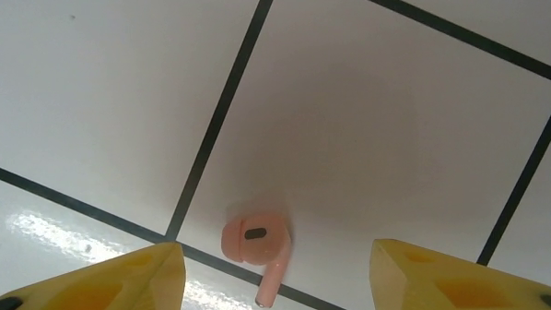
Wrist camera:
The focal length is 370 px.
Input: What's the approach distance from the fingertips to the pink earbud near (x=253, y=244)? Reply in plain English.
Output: The approach depth from the fingertips to the pink earbud near (x=253, y=244) is about 13 millimeters.
